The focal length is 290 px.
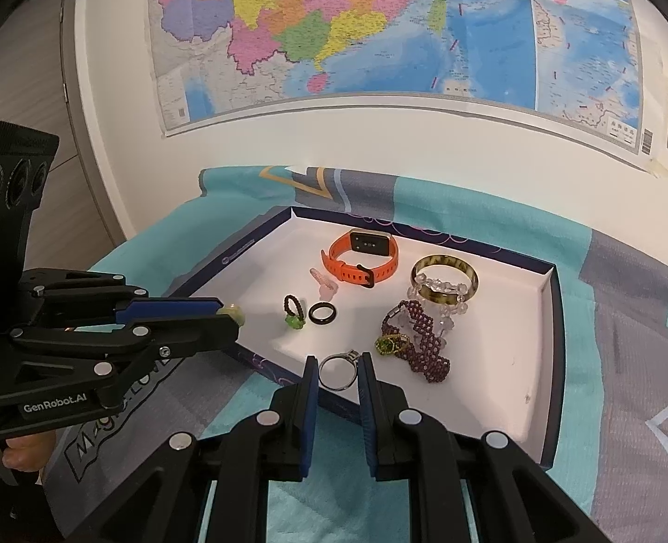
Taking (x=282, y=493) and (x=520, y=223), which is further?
(x=520, y=223)

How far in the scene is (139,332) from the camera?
0.307 feet

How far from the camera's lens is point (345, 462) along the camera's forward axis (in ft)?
0.439

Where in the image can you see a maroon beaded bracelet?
(425,341)

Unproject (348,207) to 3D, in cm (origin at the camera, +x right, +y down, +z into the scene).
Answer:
(2.0, -9.1, 40.2)

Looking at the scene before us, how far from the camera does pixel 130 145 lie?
743 mm

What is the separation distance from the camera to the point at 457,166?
30.2cm

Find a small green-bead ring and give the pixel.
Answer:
[294, 312]

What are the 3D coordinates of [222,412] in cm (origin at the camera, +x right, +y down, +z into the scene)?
(-7.6, 9.4, 16.5)

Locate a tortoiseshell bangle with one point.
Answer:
[444, 275]

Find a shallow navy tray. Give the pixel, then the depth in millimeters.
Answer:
(550, 345), 160 millimeters

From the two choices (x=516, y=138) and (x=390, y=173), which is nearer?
(x=516, y=138)

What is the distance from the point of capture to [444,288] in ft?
0.717

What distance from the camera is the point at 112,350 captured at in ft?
0.260

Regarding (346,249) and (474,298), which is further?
(346,249)

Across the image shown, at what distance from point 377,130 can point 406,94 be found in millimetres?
63

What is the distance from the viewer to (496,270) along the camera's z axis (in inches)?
9.30

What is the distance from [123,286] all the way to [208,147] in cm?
51.7

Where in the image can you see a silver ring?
(337, 371)

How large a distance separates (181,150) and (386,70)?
0.539 metres

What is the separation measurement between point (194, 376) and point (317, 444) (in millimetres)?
110

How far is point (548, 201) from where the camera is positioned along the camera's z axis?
25.3 cm

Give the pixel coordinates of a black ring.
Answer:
[322, 313]
